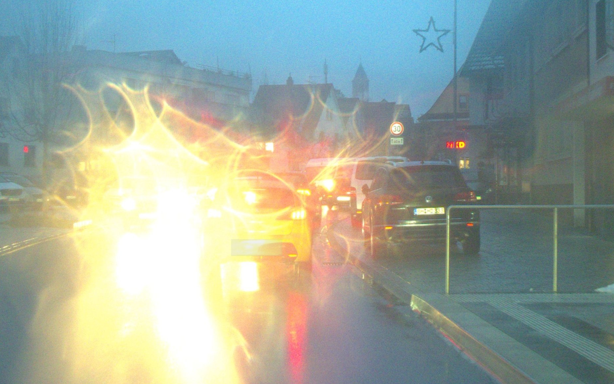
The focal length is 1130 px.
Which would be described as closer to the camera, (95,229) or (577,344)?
(577,344)

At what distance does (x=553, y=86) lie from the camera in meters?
35.8

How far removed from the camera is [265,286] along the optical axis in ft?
53.3

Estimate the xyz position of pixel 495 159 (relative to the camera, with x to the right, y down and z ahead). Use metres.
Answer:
(9.61, -1.66, 57.64)

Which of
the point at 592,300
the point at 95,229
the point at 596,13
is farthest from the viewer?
the point at 95,229

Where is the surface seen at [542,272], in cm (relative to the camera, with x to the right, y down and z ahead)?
(350, 119, 1686)

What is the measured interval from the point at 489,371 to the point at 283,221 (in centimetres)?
772

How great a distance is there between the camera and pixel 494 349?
9.16 metres

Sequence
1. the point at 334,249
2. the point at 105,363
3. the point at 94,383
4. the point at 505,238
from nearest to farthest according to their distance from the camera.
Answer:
the point at 94,383
the point at 105,363
the point at 334,249
the point at 505,238

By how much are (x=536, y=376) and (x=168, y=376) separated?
268cm

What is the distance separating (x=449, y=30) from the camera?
38.6 m

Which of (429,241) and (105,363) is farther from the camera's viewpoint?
(429,241)

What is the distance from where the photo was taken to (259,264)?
53.4 ft

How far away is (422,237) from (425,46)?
1136 inches

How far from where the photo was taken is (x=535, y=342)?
9.36 m

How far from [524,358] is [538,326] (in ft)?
6.34

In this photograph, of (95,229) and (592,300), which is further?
(95,229)

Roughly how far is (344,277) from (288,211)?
1317mm

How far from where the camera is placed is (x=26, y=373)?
8633 millimetres

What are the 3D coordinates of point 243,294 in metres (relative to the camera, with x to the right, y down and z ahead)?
(-0.91, 1.46, 16.31)

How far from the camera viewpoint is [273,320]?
53.6ft

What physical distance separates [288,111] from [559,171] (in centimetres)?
2825

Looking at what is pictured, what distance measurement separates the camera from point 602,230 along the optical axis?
26.4m
